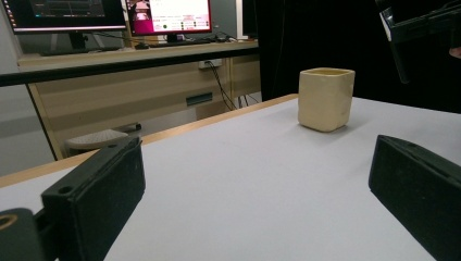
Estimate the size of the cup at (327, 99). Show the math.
Actual size ≈ 9.9 cm
Endpoints: (298, 97), (352, 101)
Size in the image = √((352 − 298)² + (101 − 97)²) = 54 px
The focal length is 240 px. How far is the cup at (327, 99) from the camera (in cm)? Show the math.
Distance = focal length × actual size / size in the image = 240 × 9.9 / 54 = 44.0 cm
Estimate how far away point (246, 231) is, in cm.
24.0
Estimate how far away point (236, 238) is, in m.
0.231
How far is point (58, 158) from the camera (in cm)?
124.0
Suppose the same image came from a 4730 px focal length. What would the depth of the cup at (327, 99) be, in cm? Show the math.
Distance = focal length × actual size / size in the image = 4730 × 9.9 / 54 = 867.2 cm
